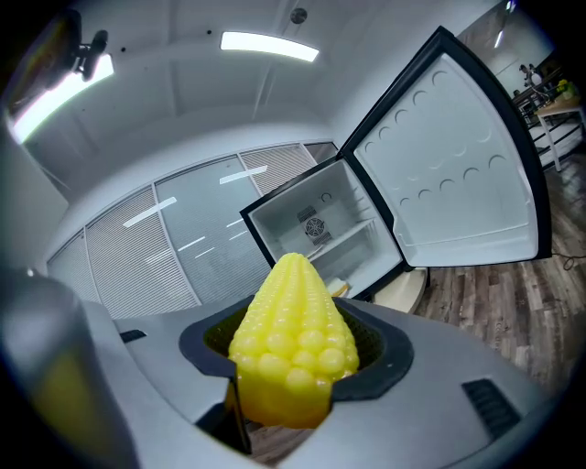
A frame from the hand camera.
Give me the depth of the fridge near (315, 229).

635 millimeters

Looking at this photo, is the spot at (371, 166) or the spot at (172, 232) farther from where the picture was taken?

the spot at (172, 232)

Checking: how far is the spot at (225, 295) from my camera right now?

1199 millimeters

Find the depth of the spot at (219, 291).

1187 millimeters

